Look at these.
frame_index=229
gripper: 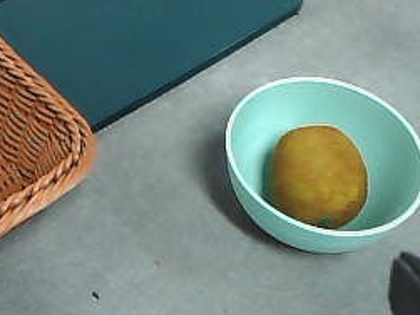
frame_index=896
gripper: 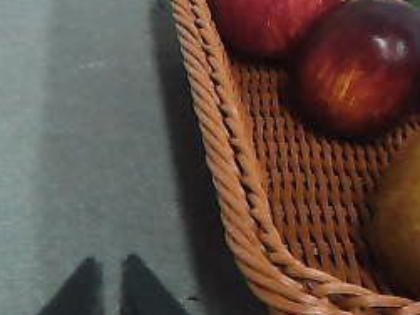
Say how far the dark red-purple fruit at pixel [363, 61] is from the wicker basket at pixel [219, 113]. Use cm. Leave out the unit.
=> 9
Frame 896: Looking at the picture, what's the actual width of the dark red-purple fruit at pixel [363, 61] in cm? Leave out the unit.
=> 6
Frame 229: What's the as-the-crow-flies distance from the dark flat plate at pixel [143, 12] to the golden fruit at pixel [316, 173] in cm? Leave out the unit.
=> 22
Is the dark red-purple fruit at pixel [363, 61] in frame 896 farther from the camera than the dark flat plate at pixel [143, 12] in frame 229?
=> no
